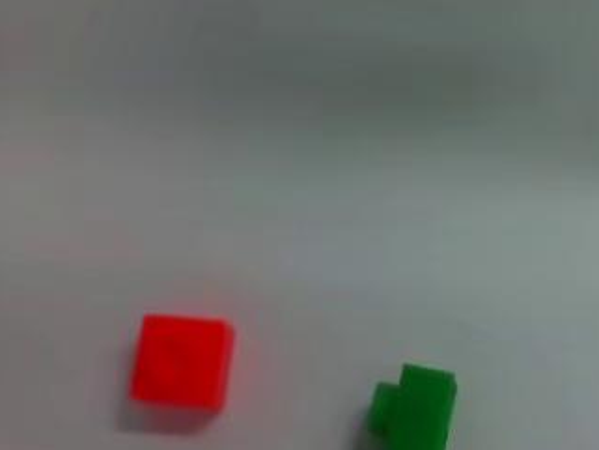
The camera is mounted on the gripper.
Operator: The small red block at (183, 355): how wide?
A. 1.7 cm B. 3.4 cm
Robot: A. 1.7 cm
